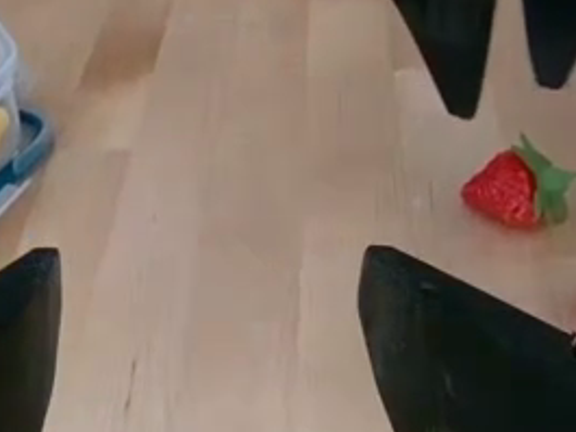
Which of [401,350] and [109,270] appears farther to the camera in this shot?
[109,270]

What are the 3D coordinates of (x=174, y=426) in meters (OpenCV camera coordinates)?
(-0.043, 0.079, 0.268)

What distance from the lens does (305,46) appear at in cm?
42.7

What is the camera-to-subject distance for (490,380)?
0.082m

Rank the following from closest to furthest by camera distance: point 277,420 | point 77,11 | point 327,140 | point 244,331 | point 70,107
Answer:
point 277,420 → point 244,331 → point 327,140 → point 70,107 → point 77,11

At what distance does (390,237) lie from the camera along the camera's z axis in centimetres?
32.5

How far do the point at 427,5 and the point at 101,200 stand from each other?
180 millimetres

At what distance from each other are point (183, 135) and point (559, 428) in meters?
0.324

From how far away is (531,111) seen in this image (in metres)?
0.374

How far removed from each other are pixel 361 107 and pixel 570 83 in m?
0.102

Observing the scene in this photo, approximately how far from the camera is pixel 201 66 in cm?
42.2

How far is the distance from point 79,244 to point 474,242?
0.580 ft

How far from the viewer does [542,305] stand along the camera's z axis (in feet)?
0.983

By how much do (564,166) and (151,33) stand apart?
0.831 ft

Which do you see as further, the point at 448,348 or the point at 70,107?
the point at 70,107

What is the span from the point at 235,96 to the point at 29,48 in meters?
0.161

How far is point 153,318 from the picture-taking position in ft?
0.987

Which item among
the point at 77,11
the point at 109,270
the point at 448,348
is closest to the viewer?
the point at 448,348

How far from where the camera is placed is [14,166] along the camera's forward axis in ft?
1.164

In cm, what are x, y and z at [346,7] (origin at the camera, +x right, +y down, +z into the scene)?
(3.5, -13.1, 45.0)

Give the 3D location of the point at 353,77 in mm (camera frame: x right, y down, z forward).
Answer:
(34, -78, 404)

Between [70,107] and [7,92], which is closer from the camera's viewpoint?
[7,92]

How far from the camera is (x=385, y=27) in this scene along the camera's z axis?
0.433 meters
